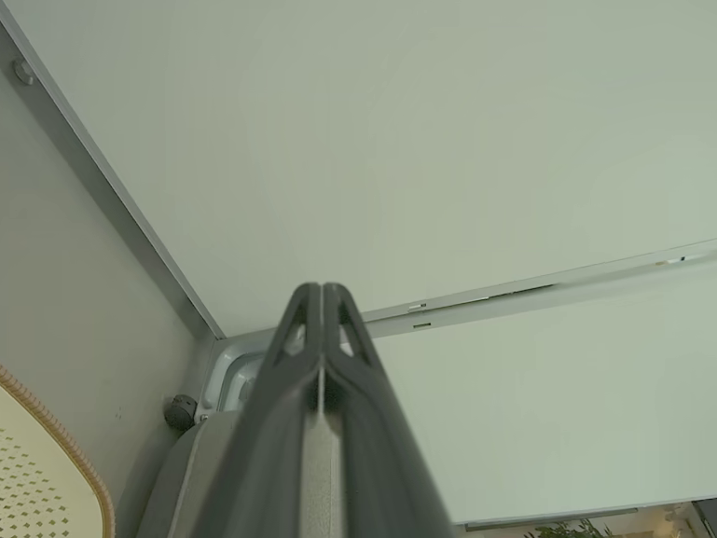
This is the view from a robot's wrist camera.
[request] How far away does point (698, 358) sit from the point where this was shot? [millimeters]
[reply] about 1007 millimeters
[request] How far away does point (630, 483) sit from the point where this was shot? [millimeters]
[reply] about 1351 millimeters
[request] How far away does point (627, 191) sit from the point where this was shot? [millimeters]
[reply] about 742 millimeters
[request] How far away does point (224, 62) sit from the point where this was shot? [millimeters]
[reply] about 591 millimeters
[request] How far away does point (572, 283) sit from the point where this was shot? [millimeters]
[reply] about 869 millimeters
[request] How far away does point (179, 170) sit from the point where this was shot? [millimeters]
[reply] about 687 millimeters
